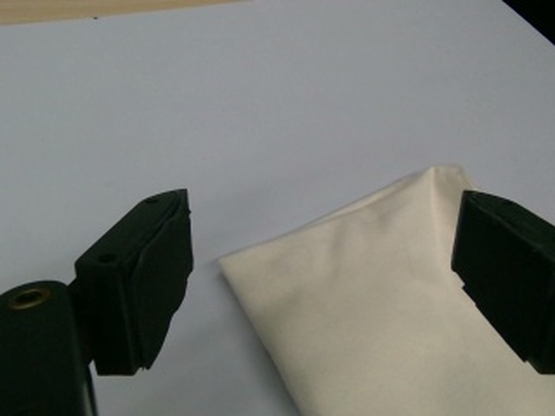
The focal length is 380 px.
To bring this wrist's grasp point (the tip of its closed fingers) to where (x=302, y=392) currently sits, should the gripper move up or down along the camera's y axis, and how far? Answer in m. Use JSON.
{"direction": "down", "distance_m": 0.066}

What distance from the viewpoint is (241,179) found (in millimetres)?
197

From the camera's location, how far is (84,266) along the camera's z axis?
6.8 centimetres

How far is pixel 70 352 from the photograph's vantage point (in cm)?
5.6

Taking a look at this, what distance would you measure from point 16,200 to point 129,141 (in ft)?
0.184

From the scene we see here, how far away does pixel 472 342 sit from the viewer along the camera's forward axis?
0.173 m

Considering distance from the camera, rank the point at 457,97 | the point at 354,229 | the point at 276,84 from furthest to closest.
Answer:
the point at 457,97 > the point at 276,84 > the point at 354,229

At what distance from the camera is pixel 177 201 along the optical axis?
0.309ft

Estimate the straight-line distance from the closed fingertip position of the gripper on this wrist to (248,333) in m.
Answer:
0.069

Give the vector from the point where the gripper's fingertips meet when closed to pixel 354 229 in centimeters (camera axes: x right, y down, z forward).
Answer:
(2.4, 0.4, 8.1)

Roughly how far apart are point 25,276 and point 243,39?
192mm

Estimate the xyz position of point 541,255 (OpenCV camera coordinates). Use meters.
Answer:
(0.051, 0.009, 0.069)

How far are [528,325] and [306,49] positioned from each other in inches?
9.38

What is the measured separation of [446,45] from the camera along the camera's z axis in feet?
1.015

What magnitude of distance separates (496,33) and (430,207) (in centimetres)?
24.1

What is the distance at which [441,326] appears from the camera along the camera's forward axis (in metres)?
0.175

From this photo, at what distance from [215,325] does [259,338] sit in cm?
1.9

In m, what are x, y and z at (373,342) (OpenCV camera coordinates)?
(0.043, 0.060, 0.165)

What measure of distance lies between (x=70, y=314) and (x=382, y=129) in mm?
215

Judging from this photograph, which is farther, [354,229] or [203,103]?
[203,103]

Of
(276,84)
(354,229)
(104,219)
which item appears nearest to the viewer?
(104,219)

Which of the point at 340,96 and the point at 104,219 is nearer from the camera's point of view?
the point at 104,219

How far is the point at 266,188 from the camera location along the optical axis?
0.648 ft

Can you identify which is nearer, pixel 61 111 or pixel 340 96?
pixel 61 111

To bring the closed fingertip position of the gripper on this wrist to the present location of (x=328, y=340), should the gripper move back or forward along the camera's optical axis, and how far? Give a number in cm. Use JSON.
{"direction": "forward", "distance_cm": 4.9}

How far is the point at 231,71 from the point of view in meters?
0.238

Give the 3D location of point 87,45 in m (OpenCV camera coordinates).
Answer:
(-0.111, -0.095, 0.226)
